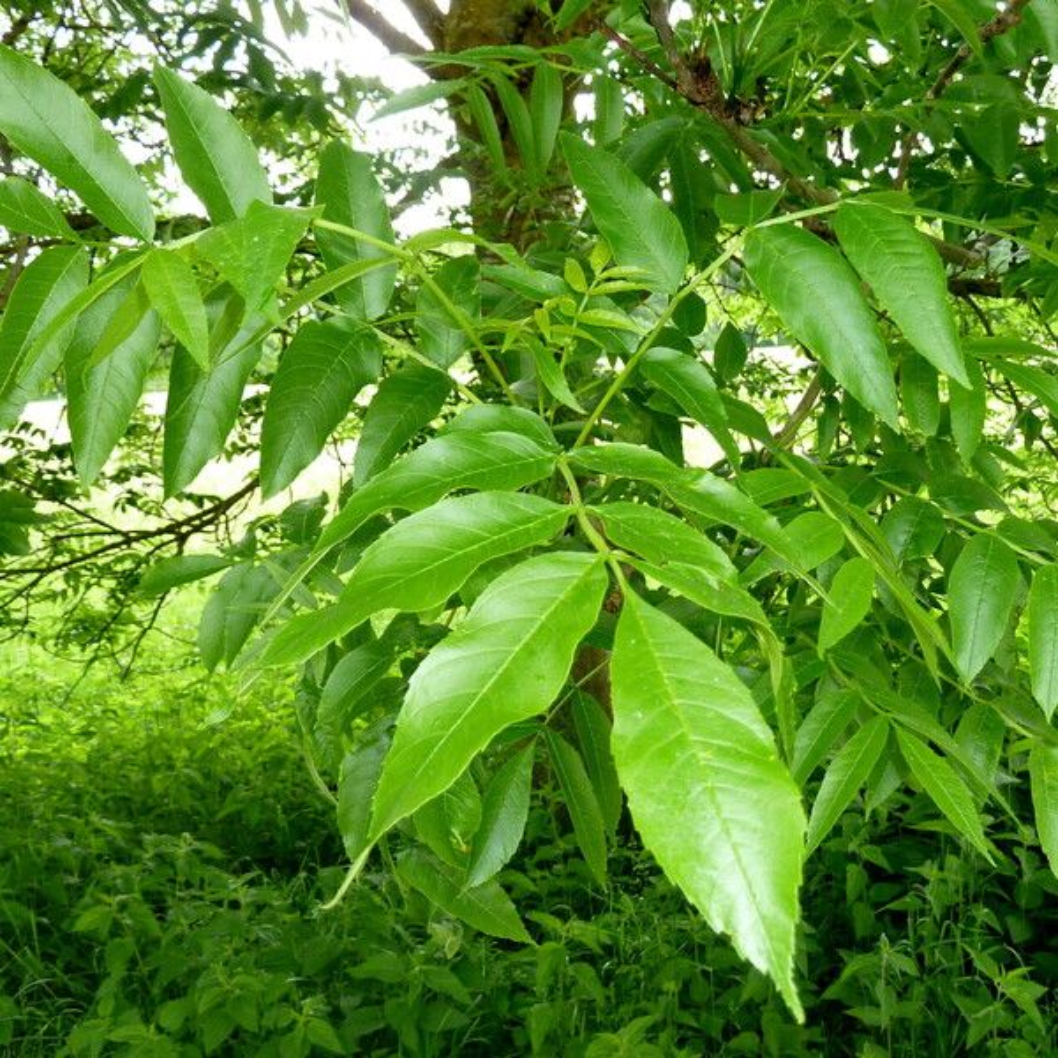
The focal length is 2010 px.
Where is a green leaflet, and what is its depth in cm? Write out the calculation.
Position in the image: (707, 789)
Opposite edges: (630, 595), (799, 1018)
Apparent size = sqrt((799 - 630)^2 + (1018 - 595)^2) = 456 px
Physical size: about 10.0 cm
Depth = focal length * physical size / apparent size = 2010 * 10.0 / 456 = 44.1 cm
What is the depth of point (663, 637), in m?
0.489
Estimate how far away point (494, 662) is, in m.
0.482
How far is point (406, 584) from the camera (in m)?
0.521
